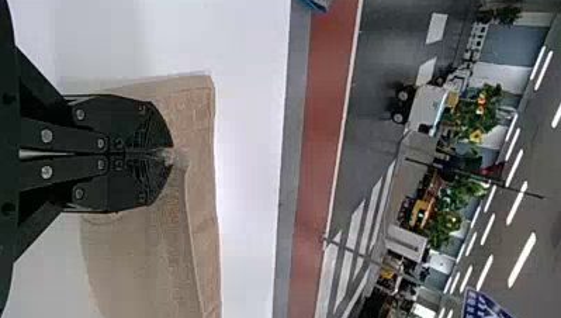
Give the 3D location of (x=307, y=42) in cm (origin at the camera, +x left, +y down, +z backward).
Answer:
(-18.5, -81.0, -211.0)

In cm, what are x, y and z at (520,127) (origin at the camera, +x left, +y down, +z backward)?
(-819.1, -108.1, -1042.6)

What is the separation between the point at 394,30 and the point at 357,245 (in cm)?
375.2

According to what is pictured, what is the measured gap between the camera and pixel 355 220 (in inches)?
195.70

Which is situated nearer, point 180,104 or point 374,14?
point 180,104

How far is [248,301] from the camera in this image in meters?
0.678

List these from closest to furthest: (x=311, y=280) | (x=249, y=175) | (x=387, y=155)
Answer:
(x=249, y=175) → (x=311, y=280) → (x=387, y=155)

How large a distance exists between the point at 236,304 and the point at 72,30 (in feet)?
1.870

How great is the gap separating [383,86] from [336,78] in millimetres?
1687

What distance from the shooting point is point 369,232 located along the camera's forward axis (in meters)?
6.254

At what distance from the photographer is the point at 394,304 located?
31.251 ft

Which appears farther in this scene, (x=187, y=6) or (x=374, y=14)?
(x=374, y=14)

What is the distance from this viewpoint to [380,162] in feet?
17.607

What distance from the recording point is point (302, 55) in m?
2.110

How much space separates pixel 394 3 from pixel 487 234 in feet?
29.249

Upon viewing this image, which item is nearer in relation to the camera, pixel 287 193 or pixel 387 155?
pixel 287 193

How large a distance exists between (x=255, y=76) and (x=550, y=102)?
1012.3 centimetres

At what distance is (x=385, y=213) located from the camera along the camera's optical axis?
288.23 inches

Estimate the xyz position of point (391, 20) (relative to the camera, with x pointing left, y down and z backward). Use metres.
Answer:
(-1.341, -1.675, -3.656)

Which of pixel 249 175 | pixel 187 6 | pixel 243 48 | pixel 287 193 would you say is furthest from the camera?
pixel 287 193

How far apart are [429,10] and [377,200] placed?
359.4 cm

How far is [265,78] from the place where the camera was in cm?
49.1

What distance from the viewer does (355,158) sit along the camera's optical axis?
3990 millimetres
